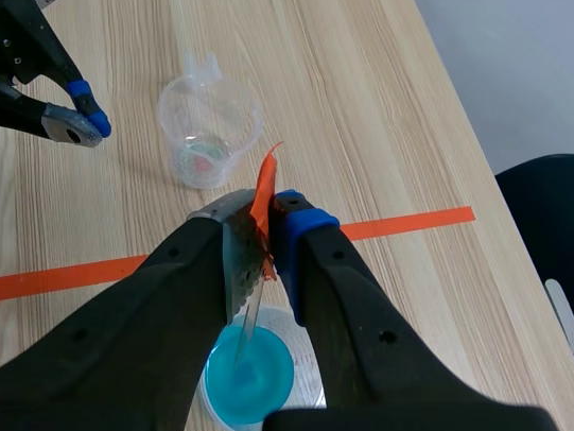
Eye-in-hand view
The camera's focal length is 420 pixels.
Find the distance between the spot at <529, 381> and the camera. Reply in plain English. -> The spot at <529, 381> is at a depth of 45.9 cm.
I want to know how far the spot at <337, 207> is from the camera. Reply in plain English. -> The z-distance from the camera to the spot at <337, 207> is 47.5 cm.
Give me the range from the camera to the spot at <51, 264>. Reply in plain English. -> The range from the camera to the spot at <51, 264> is 37.5 cm.
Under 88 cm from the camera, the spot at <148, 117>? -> Yep.
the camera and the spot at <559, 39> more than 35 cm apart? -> Yep.
